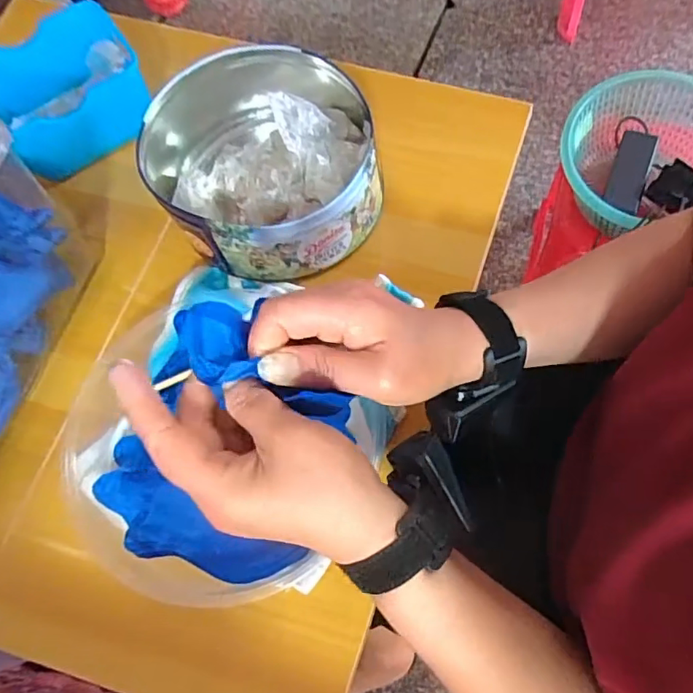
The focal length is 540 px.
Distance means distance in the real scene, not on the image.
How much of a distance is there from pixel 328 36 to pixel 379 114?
32.23 inches

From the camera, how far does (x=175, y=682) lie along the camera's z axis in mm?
384

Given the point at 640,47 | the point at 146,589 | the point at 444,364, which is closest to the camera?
the point at 444,364

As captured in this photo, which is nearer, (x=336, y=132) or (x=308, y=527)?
(x=308, y=527)

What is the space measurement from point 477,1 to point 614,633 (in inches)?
52.40

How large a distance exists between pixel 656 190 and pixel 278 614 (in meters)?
0.64

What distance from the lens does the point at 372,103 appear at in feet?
1.83

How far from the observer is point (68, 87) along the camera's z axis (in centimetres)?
60.0

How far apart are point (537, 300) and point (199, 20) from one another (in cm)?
127.4

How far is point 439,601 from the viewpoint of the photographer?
26.3 cm

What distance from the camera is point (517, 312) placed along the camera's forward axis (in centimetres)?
34.7

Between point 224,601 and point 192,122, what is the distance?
421mm

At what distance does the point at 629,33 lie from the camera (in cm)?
110.3

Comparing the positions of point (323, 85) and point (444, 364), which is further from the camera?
point (323, 85)

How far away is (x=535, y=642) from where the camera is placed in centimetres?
28.0

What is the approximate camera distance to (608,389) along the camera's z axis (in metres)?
0.31

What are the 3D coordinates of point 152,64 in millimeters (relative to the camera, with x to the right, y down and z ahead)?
(-190, -288, 659)

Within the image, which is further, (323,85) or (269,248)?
(323,85)

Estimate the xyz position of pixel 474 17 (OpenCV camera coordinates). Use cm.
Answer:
(28.7, -68.8, 121.0)

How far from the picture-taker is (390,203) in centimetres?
51.6

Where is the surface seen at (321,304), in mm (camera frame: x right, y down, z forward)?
(-9, -19, 293)

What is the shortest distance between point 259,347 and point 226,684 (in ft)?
0.84

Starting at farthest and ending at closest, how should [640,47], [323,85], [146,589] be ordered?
[640,47] → [323,85] → [146,589]
